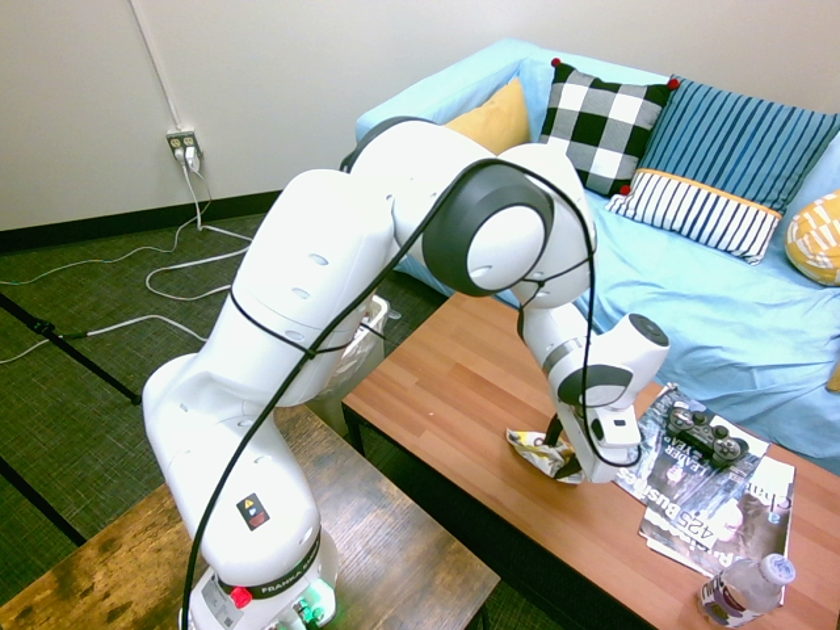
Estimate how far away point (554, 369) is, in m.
0.704
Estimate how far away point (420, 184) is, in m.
0.385
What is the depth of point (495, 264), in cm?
36.5
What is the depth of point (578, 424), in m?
0.837
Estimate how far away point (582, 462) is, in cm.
81.8
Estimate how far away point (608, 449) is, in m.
0.760
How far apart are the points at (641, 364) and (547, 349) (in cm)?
12.8
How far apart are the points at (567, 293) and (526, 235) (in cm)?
18.7
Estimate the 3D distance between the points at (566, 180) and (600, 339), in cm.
32.0
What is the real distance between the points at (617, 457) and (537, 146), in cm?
50.7
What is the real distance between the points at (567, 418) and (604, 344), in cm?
22.0
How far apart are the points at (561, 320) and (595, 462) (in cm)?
23.5
